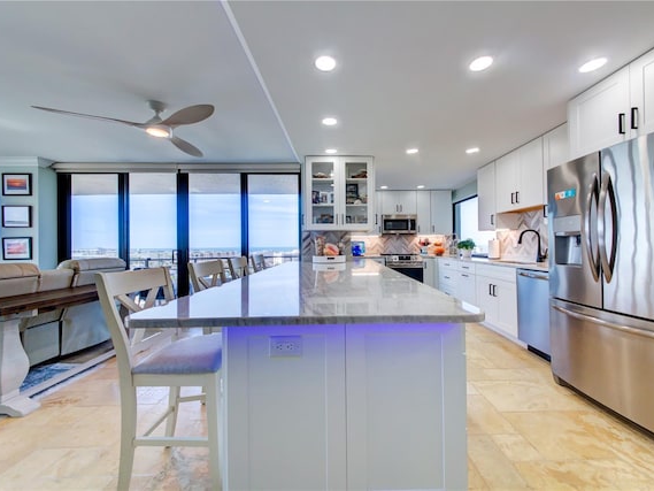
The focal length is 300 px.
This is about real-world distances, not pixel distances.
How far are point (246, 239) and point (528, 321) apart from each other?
13.5ft

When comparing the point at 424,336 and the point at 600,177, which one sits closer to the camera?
the point at 424,336

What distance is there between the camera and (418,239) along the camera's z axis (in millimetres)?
6064

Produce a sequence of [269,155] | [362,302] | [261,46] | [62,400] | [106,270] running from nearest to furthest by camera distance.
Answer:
[362,302] < [261,46] < [62,400] < [106,270] < [269,155]

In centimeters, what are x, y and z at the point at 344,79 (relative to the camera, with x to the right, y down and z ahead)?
(13, -121, 220)

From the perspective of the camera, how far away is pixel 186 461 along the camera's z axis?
1544mm

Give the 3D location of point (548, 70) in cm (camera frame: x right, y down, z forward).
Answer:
(153, -120, 202)

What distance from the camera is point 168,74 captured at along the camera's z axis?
2.38 metres

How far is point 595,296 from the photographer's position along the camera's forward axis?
1915 millimetres

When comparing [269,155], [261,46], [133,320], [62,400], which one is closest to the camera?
[133,320]

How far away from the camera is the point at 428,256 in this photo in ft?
18.1

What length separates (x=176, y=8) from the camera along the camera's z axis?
1.71 metres

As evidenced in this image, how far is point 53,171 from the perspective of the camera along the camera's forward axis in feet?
16.4

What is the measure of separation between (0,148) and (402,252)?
6.44 metres

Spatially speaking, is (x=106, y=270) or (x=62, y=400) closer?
(x=62, y=400)

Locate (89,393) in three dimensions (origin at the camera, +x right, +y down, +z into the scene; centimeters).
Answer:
(-177, 111, 231)

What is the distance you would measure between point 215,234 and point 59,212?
257cm

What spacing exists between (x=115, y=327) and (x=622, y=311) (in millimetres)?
2632

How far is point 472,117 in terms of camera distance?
9.12 feet

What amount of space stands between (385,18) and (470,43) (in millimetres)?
571

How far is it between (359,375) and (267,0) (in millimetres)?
1773

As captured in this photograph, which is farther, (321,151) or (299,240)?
(299,240)

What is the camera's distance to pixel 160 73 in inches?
93.3
